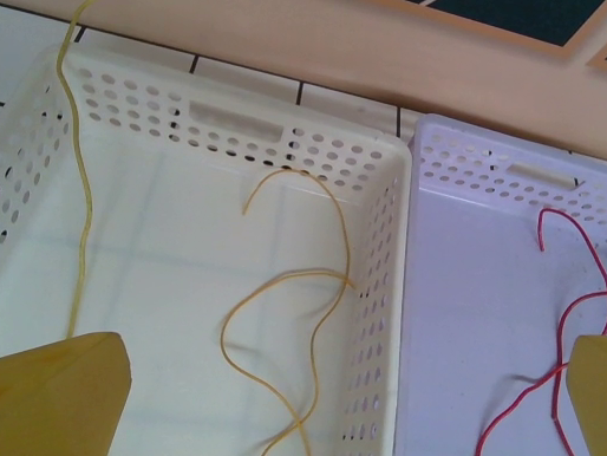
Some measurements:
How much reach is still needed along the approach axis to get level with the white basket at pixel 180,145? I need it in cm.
26.9

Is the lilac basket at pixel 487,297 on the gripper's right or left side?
right

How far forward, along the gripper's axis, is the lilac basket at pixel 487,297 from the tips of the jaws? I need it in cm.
23.8

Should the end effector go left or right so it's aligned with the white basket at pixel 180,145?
left

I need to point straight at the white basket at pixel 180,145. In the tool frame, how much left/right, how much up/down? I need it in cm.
12.8 left; 6.0 down

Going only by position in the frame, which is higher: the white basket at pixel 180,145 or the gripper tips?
the white basket at pixel 180,145

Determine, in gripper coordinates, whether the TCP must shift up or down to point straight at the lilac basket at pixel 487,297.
down

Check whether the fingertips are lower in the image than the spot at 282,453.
no

